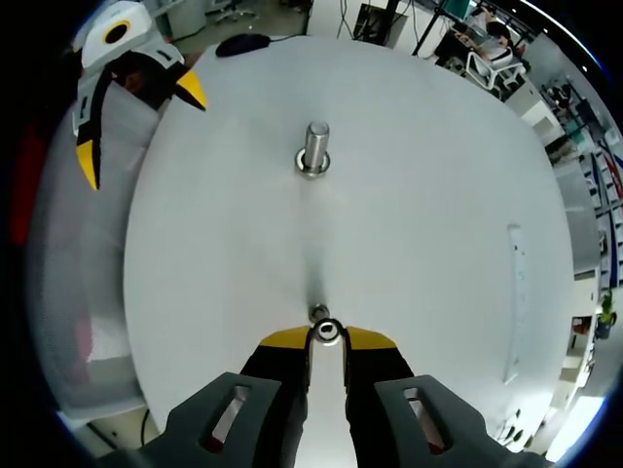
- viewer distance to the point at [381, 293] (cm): 20
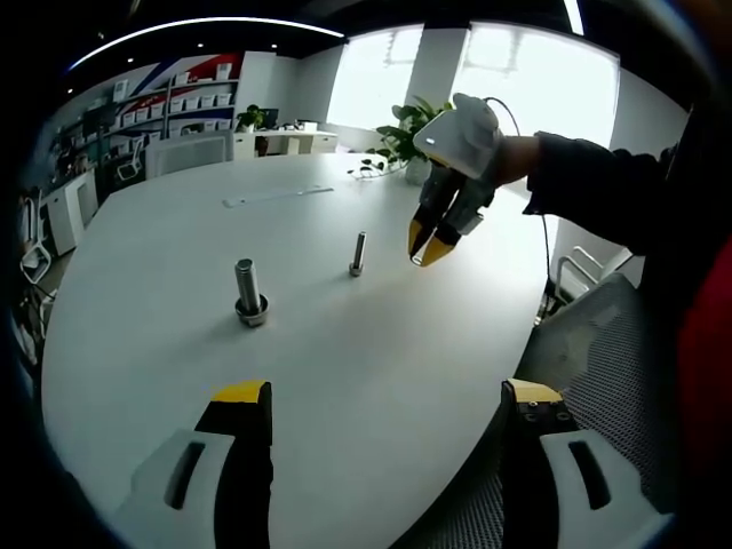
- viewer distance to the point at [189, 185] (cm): 52
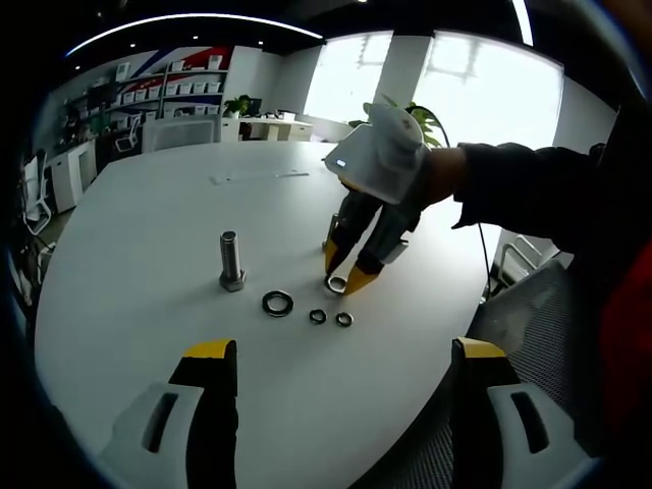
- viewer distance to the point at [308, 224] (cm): 38
